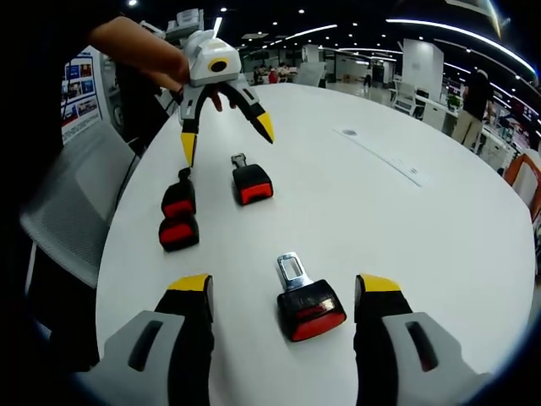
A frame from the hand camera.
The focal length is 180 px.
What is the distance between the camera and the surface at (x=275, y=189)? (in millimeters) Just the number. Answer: 284
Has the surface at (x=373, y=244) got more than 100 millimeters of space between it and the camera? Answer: yes
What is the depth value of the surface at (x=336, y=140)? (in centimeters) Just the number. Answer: 41.6
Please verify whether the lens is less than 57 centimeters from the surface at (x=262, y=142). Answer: yes
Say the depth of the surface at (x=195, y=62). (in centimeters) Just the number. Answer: 17.1
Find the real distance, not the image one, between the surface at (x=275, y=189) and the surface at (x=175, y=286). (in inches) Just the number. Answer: 8.7
